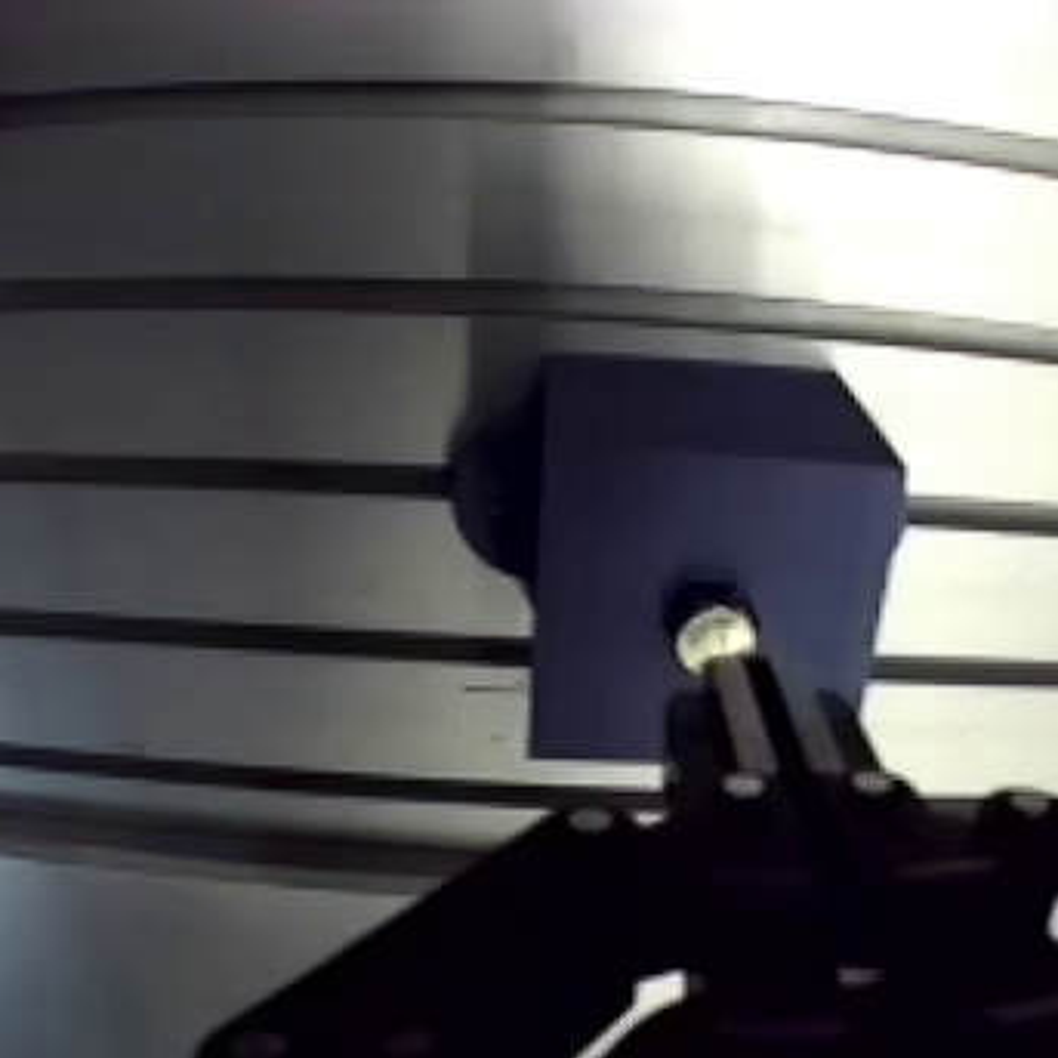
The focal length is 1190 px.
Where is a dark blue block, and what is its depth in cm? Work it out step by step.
Pixel: (723, 479)
Edges: (539, 555), (887, 572)
Size in pixels = √((887 − 539)² + (572 − 555)²) = 348 px
True size ≈ 7.3 cm
Distance = focal length × true size ÷ size in pixels = 1190 × 7.3 ÷ 348 = 25.0 cm
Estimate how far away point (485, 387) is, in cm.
29.7
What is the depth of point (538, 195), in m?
0.275
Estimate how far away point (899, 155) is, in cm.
26.8
